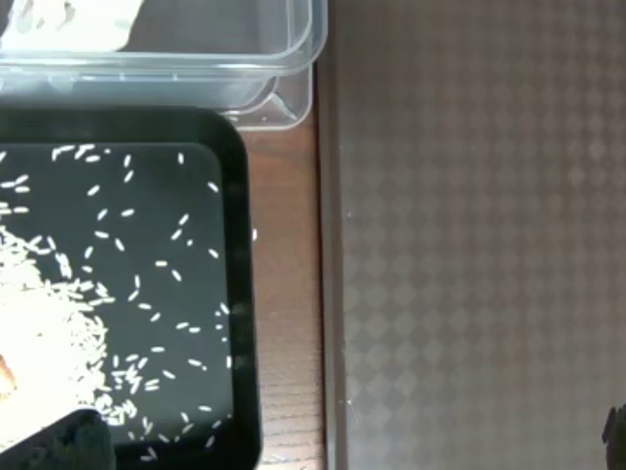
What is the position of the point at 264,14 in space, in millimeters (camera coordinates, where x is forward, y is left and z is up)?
(312, 26, 121)

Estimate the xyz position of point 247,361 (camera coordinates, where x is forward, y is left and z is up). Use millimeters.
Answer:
(305, 35, -68)

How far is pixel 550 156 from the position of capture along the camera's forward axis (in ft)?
1.167

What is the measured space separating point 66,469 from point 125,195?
228 millimetres

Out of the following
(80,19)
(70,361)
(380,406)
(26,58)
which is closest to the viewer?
(26,58)

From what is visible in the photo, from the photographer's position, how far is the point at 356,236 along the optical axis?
0.326 m

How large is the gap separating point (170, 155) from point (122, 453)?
15.7cm

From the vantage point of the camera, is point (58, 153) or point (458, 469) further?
point (458, 469)

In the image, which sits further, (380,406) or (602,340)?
(602,340)

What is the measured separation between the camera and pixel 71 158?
295 mm

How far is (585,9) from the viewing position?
14.36 inches

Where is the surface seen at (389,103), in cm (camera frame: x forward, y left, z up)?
(33.3, -4.6, 7.8)

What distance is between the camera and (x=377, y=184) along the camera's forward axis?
0.330 meters

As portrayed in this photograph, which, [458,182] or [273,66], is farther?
[458,182]

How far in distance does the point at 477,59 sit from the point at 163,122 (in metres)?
0.194

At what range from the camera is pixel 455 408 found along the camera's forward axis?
13.25 inches

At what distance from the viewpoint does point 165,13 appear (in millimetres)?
306

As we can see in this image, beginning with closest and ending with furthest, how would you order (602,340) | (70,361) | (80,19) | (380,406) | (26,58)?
(26,58)
(80,19)
(70,361)
(380,406)
(602,340)

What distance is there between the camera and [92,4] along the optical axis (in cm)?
27.1

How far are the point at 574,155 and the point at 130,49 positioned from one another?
0.277 meters

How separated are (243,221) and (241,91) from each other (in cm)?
7.0

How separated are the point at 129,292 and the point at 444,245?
0.181 m

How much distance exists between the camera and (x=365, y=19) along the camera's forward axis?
1.088 ft
